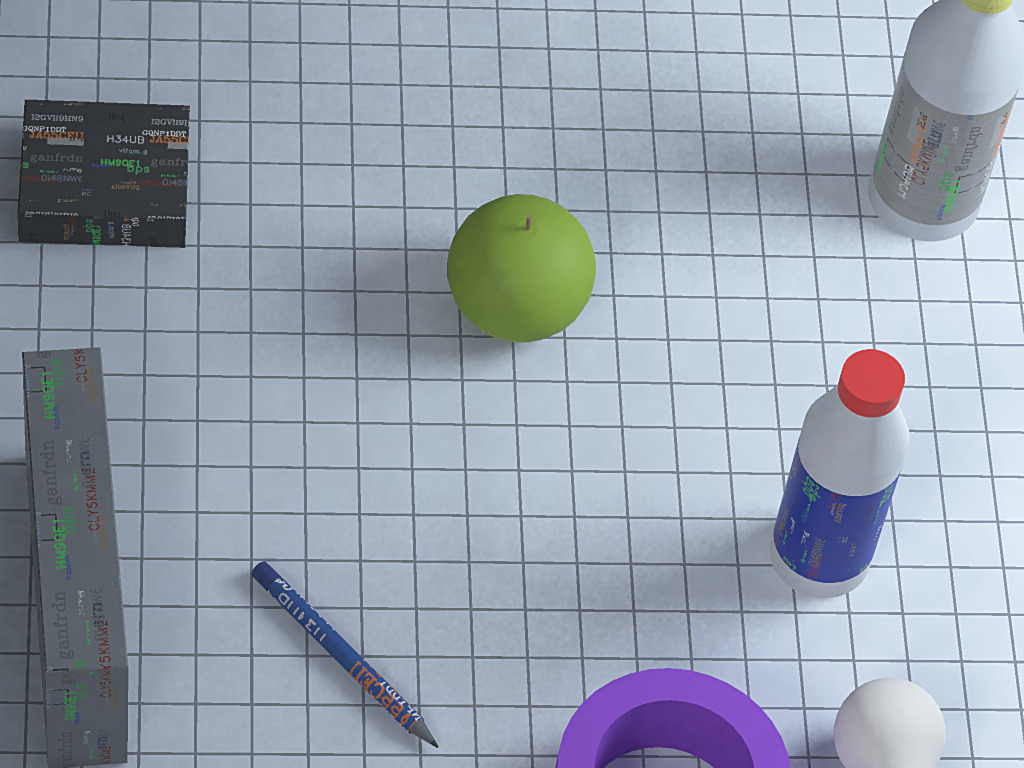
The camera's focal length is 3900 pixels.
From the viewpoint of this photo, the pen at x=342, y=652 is 6.2 feet away.
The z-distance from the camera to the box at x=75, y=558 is 5.9 feet.
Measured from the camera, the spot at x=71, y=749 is 6.1 feet away.
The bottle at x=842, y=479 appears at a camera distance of 6.1 feet.
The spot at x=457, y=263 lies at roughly 6.5 feet from the camera.
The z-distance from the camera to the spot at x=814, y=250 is 6.8 feet.
